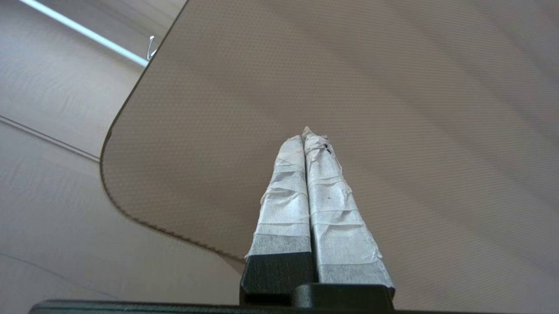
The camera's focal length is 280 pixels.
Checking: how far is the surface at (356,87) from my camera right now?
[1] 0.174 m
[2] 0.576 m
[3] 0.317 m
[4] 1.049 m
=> 1
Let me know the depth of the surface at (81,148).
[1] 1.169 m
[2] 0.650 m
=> 1
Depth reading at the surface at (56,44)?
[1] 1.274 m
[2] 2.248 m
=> 1
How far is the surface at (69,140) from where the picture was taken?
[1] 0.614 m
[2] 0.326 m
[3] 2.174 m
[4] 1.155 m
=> 4
